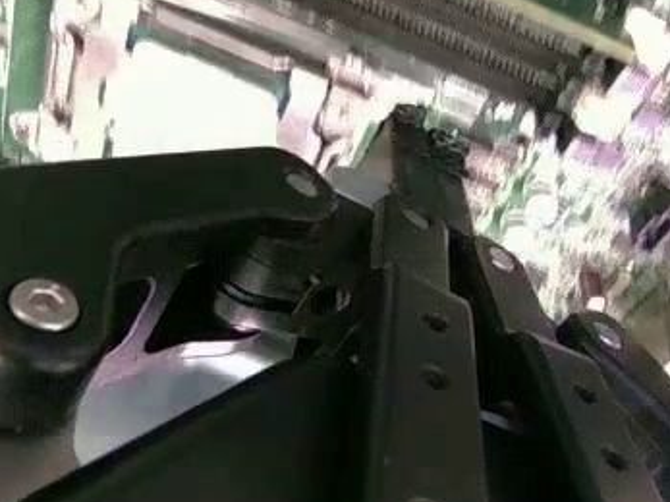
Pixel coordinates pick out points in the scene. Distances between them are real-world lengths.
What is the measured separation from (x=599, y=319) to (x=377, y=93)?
9.0cm

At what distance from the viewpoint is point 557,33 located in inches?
6.62

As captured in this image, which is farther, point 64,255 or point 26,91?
point 26,91

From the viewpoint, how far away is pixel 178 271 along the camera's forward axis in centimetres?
9.8

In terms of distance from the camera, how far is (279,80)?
0.19 m

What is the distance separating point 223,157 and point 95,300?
0.04 metres

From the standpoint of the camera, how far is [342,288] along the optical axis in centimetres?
11.2

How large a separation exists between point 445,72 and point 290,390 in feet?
0.40

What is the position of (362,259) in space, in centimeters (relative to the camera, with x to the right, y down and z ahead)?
(0.4, 0.1, 11.7)

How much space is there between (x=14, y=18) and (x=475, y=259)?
14.3 centimetres

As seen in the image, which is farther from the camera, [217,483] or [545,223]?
[545,223]

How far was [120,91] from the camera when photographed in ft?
0.65

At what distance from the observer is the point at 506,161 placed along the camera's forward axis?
0.20 meters

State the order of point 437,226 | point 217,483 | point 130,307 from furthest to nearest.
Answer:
point 437,226
point 130,307
point 217,483

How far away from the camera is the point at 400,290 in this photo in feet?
0.31

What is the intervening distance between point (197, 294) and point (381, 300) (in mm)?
30

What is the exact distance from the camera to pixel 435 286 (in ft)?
0.33

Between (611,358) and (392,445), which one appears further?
(611,358)

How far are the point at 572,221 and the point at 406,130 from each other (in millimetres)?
74

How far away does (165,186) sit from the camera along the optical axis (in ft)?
0.32

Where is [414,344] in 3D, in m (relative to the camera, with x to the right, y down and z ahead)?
(0.009, 0.010, 0.085)

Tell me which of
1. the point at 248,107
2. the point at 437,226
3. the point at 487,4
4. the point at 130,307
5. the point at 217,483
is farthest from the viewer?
the point at 248,107

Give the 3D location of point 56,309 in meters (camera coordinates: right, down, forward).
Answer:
(-0.026, 0.005, 0.073)
